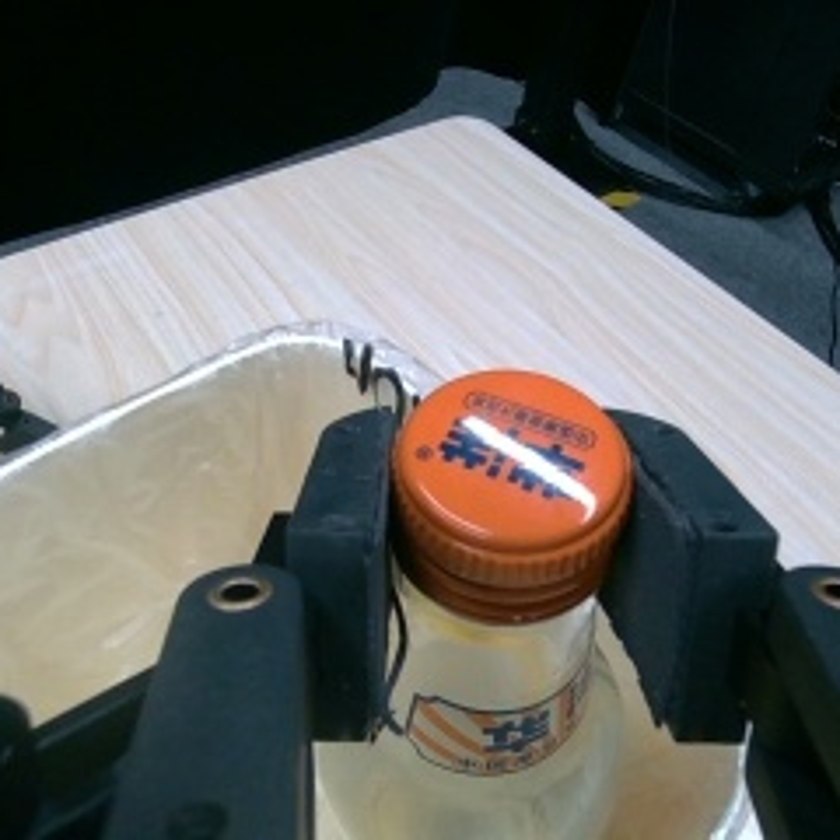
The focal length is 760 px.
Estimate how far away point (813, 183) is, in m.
1.619
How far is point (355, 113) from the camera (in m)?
1.438
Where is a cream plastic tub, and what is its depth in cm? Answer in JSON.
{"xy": [5, 593], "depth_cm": 18.9}
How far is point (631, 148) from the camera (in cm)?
175.0
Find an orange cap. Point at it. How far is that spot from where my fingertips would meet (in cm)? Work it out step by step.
Where the fingertips would meet: pixel (489, 463), depth ≈ 11.2 cm
Orange cap: pixel (509, 449), depth ≈ 8.8 cm
Forward = object depth - fingertip depth = 8.8 - 11.2 = -2.4 cm
Right of the fingertips ≈ 0.0 cm
Down from the fingertips ≈ -0.3 cm
Total distance = sqrt(forward^2 + right^2 + down^2) = sqrt((-2.4)^2 + 0.0^2 + (-0.3)^2) = 2.4 cm
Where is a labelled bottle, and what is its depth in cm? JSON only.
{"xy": [488, 761], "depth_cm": 10.1}
